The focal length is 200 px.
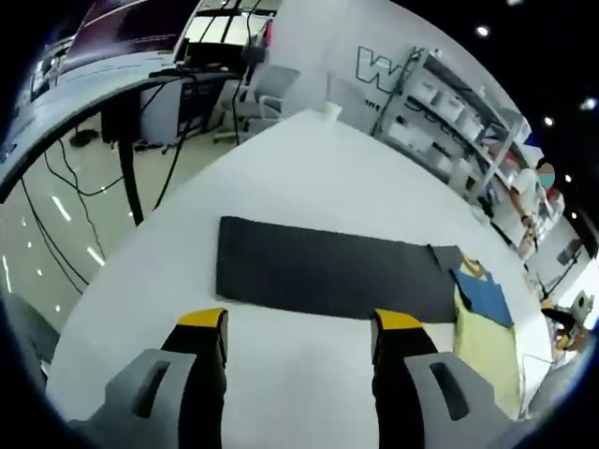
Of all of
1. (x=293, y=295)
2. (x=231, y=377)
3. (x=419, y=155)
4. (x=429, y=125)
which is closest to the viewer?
(x=231, y=377)

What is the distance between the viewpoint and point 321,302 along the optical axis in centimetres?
16.5

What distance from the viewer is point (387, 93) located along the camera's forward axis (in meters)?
1.93

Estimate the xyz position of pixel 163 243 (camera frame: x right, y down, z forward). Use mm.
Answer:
(-126, 17, 146)

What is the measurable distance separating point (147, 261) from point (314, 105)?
101.04 inches

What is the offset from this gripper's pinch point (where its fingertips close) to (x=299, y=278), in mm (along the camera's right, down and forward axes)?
(-1, -2, 52)

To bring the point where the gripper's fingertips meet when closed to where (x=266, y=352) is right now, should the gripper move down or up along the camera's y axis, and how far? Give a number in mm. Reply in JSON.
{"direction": "down", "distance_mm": 41}

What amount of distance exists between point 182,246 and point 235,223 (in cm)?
5.9

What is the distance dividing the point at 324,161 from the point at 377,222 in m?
0.17

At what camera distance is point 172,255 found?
5.63 inches

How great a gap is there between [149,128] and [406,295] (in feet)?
7.34

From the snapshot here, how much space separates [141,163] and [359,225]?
1.87m

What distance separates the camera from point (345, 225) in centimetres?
25.9

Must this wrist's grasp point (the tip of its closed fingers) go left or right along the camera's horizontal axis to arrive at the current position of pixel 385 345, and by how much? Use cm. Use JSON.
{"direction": "right", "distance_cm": 3.9}

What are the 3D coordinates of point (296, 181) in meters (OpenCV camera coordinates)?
(-0.011, -0.063, 0.292)

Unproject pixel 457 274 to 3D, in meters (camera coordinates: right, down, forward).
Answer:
(0.280, 0.091, 0.276)

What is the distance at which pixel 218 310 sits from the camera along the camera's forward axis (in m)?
0.09

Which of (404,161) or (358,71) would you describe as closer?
(404,161)

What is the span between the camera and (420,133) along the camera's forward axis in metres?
1.86

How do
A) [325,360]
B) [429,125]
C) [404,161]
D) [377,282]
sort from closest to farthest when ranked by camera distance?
1. [325,360]
2. [377,282]
3. [404,161]
4. [429,125]

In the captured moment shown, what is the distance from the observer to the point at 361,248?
237mm

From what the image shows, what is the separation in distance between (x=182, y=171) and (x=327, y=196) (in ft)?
5.08

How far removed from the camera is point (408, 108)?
6.498ft

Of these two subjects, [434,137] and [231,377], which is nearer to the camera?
[231,377]

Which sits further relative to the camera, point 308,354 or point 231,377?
point 308,354

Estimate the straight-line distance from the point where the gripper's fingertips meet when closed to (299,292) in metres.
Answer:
0.04

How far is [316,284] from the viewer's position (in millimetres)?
177
